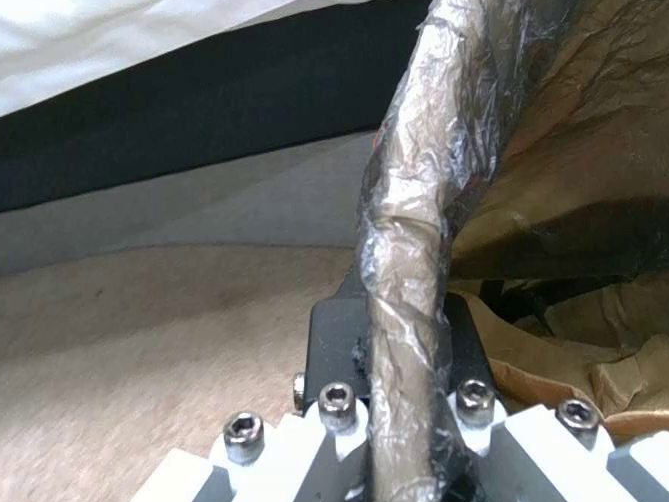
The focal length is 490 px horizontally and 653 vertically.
Q1. What's the difference between how far the spot at (40, 94) is and how far the spot at (609, 49) is from the camera in centimetres? Format: JSON
A1. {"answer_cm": 30.5}

Q2. What's the difference between how far the spot at (118, 202) is and how far the spot at (657, 213) is from the camera in centimetres? Format: JSON
A2. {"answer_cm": 56.8}

Q3. What's the difference between how far the spot at (22, 146) is and how far the spot at (651, 61) is from the camera in centimetres? Format: JSON
A3. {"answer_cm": 37.2}

Q4. What's the range from the camera to the spot at (256, 193) in centimetres? Format: JSON
A4. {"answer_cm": 74.5}

Q5. Next, the distance between the spot at (657, 213) and the spot at (118, 202). Answer in centimetres. Format: JSON
A5. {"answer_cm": 74.4}

